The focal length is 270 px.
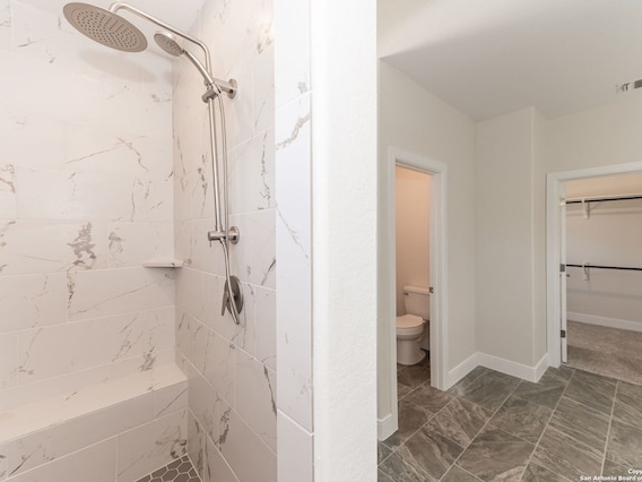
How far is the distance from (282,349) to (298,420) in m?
0.13

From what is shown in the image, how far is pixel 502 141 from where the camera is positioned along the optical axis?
2628mm

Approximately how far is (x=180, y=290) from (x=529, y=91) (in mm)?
3031

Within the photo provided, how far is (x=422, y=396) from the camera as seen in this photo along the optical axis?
7.48ft

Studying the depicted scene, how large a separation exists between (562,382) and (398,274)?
1.73 meters

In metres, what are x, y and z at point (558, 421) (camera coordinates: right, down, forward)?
(1.69, 1.29, 1.97)

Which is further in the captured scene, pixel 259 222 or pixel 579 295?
pixel 579 295

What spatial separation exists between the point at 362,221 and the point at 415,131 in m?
1.89

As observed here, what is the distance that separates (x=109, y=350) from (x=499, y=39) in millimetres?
2943

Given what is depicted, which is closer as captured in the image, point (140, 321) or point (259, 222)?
point (259, 222)

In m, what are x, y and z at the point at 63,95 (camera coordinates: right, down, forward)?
(-1.36, -0.76, 1.38)

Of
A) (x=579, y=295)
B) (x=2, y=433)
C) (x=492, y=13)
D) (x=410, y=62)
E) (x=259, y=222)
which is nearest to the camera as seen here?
(x=259, y=222)

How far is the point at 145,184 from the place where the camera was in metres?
1.62

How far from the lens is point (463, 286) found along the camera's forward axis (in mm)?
2646

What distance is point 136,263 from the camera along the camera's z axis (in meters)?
1.61

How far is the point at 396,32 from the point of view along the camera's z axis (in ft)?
5.29

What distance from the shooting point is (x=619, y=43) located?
1703mm

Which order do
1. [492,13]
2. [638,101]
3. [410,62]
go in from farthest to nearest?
[638,101] → [410,62] → [492,13]

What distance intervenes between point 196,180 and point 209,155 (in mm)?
217

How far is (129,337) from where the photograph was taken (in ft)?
5.16

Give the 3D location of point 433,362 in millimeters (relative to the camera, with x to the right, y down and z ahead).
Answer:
(985, 1072, 2408)

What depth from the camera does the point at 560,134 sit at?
273cm

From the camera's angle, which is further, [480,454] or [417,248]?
[417,248]
